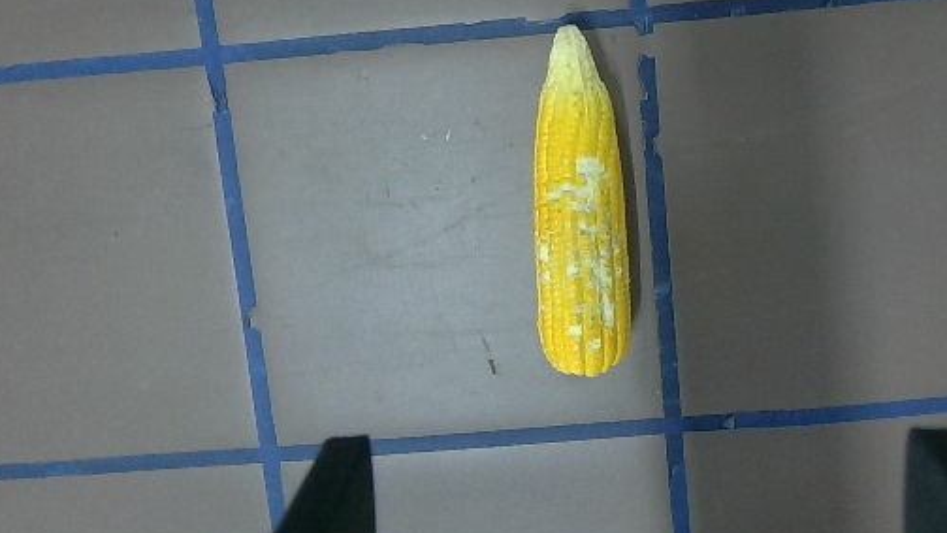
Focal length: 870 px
hand lined up w/ the corn to within 2 cm? Yes or no? no
Please estimate how far the corn lies ahead of the gripper tips along its pointing axis. (in centimeters) Leave out the unit. 27.4
